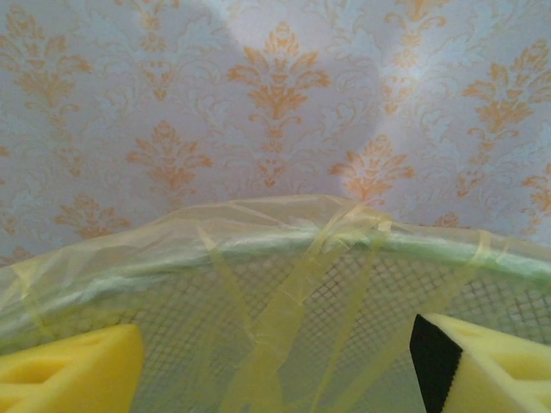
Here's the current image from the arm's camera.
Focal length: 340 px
Looking through the camera, the point at column 230, row 72 is about 7.8in away.
In camera coordinates, the yellow-green bag at column 284, row 258 has a depth of 4.0in.
The distance from the camera to the point at column 532, row 391 is 2.2in.
